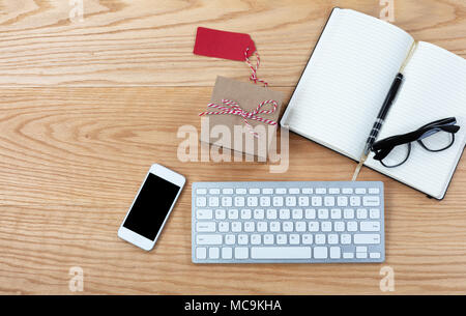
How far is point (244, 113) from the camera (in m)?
0.652
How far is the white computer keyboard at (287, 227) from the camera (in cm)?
66.7
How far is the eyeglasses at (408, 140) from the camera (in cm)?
64.2
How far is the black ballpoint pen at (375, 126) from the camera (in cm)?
65.6
